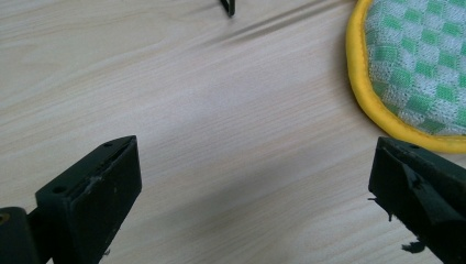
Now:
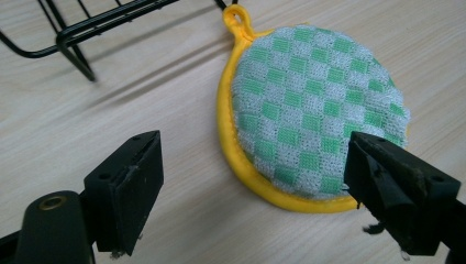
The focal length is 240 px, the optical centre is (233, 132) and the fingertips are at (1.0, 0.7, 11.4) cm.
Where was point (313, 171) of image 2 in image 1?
[450, 102]
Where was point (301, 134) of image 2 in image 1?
[438, 69]
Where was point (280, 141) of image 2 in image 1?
[417, 72]
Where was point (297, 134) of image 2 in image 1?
[433, 69]
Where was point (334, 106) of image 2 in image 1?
out of view
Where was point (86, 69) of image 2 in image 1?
[229, 5]
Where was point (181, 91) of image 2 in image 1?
[307, 32]
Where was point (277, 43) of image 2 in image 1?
out of view
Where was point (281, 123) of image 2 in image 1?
[418, 57]
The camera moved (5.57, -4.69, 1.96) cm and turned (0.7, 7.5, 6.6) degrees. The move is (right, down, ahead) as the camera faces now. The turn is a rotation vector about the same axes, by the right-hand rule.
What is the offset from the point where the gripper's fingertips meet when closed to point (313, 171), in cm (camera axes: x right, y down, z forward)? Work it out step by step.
Same point in image 1: (450, 102)
Lens distortion: small
Corrected for the turn = (450, 102) rotated by (-0.7, -7.5, -6.6) degrees = (394, 87)
Disparity in y = 87 − 171 = -84 px
Pixels from centre = 87 − 132 = -45 px
Depth = (focal length × move down − pixels from centre × move ahead) / disparity = (240 × (-4.69) − (-45) × 1.96) / (-84) = (-1125.6 − (-88.2)) / (-84) = -1037.4 / (-84) = 12.4 cm
Right of the camera = (x − centre x) × depth / focal length = (313 − 233) × 12.4 / 240 = 4.1 cm
Down from the camera = (y − centre y) × depth / focal length = (171 − 132) × 12.4 / 240 = 2.0 cm
From the fingertips = (right, down, depth) − fingertips = (4.1, 2.0, 12.4) − (1.0, 0.7, 11.4) = (3.1, 1.3, 1.0) cm
Between the fingers? maybe
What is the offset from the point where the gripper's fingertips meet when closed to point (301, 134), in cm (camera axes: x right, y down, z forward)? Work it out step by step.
Same point in image 1: (438, 69)
Lens distortion: small
Corrected for the turn = (438, 69) rotated by (-0.7, -7.5, -6.6) degrees = (381, 58)
Disparity in x = 381 − 301 = 80 px
Pixels from centre = 381 − 233 = 148 px
Depth = (focal length × move right − pixels from centre × move ahead) / disparity = (240 × 5.57 − 148 × 1.96) / 80 = (1336.8 − 290.08) / 80 = 1046.72 / 80 = 13.1 cm
Right of the camera = (x − centre x) × depth / focal length = (301 − 233) × 13.1 / 240 = 3.7 cm
Down from the camera = (y − centre y) × depth / focal length = (134 − 132) × 13.1 / 240 = 0.1 cm
From the fingertips = (right, down, depth) − fingertips = (3.7, 0.1, 13.1) − (1.0, 0.7, 11.4) = (2.7, -0.6, 1.7) cm
Between the fingers? no
